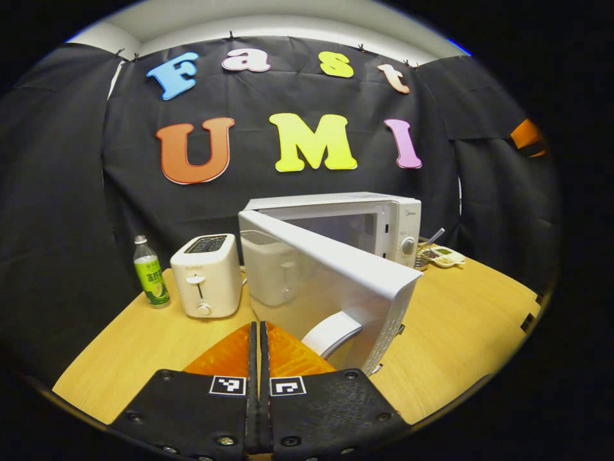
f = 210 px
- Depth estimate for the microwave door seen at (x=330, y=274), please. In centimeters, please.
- About 14.4cm
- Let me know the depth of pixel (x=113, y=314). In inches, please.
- About 18.0in
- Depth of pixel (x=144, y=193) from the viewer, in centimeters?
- About 56.6cm
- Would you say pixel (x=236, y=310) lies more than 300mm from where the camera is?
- Yes
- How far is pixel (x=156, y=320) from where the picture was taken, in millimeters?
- About 319mm
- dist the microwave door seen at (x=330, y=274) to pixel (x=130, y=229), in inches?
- About 31.7in
